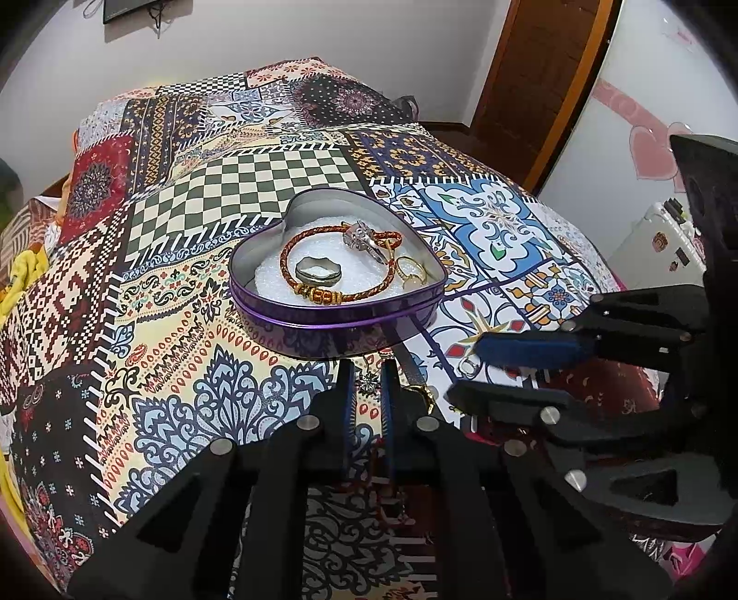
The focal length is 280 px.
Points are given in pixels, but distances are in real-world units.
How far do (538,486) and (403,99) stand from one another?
1749mm

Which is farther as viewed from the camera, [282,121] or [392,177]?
[282,121]

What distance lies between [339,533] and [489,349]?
0.11 meters

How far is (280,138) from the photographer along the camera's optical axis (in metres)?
0.26

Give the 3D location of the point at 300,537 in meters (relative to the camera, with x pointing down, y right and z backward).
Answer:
(0.056, -0.016, -0.047)

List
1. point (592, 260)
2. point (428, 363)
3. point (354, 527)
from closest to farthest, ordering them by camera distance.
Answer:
point (354, 527), point (428, 363), point (592, 260)

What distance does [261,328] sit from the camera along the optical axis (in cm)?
11.3

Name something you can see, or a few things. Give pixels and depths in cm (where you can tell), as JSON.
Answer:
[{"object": "purple heart-shaped tin", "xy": [322, 319], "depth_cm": 10.9}, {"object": "wooden door", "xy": [544, 69]}, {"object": "red braided bracelet", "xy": [294, 245]}, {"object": "gold ring", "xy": [408, 273]}, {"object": "jewelled ring", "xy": [364, 236]}, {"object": "silver ring", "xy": [318, 273]}]

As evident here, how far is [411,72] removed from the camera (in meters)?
1.34

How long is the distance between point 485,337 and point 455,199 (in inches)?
6.37

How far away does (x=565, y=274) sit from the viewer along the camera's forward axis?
0.631 feet

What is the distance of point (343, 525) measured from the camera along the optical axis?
83mm

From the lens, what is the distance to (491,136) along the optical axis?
169.5 centimetres

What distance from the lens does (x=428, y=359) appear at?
13.4cm

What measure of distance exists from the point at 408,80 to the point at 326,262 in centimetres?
185.3

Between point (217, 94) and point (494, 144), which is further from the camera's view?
point (494, 144)

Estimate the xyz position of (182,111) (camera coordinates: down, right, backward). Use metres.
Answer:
(-0.364, -0.366, -0.370)

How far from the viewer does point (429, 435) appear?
0.07 metres
